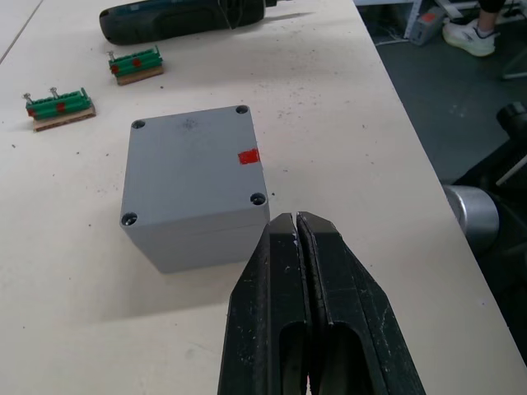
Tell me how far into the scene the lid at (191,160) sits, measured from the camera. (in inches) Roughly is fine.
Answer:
Approximately 7in.
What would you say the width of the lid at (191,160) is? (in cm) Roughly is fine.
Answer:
7cm, roughly.
